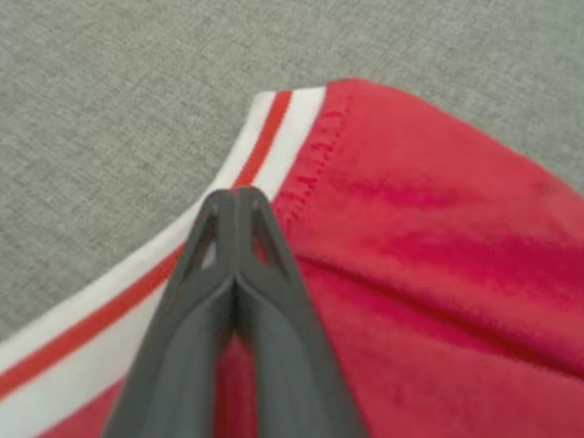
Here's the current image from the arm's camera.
Input: What's the distance from my viewpoint to the red cloth at (x=481, y=307)?
Output: 10.3 cm
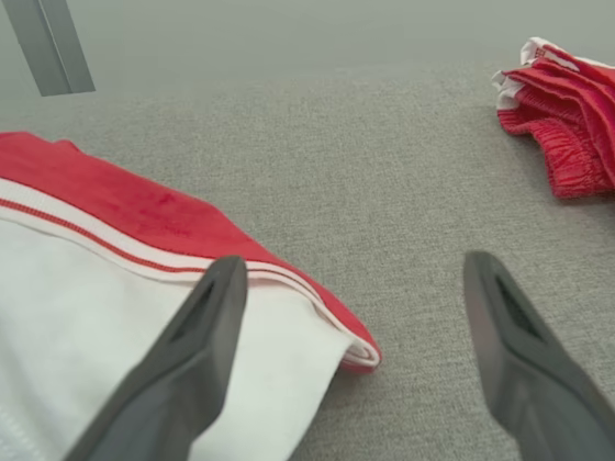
Input: What's the distance from my viewpoint to the spot at pixel (x=588, y=6)?
Output: 70.7 cm
